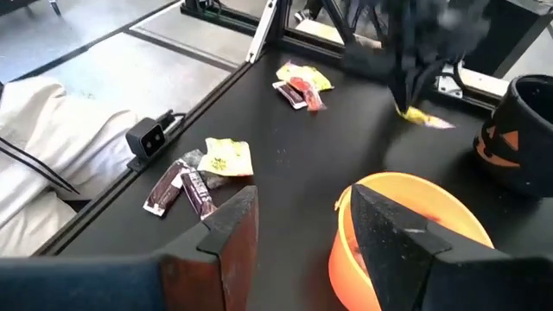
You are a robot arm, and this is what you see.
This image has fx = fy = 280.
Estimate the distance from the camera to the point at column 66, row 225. 34.8 cm
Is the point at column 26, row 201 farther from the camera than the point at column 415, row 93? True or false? true
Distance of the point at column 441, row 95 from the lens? 59.9 cm
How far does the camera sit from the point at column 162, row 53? 206.2 cm
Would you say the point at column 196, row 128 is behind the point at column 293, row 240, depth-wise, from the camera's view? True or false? true
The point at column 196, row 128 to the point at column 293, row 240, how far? 24.9 cm
